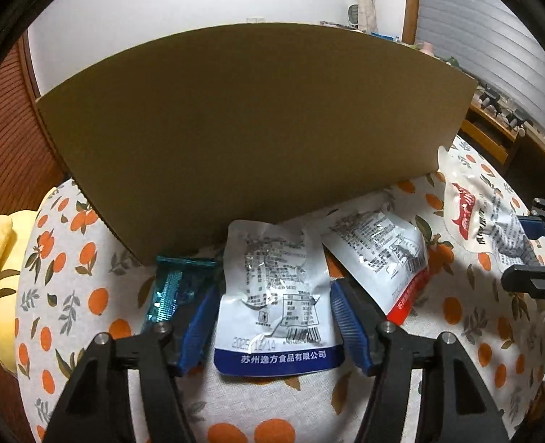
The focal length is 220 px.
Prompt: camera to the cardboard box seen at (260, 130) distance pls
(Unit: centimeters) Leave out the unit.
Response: 8.9

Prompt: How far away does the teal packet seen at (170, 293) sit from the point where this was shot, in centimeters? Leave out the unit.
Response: 10.5

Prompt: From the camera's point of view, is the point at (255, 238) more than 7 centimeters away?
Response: yep

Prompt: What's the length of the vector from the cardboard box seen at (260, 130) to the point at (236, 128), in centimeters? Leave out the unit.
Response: 1.1

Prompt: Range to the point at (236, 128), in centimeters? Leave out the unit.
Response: 8.4

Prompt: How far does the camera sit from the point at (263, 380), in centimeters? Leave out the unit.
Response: 9.1

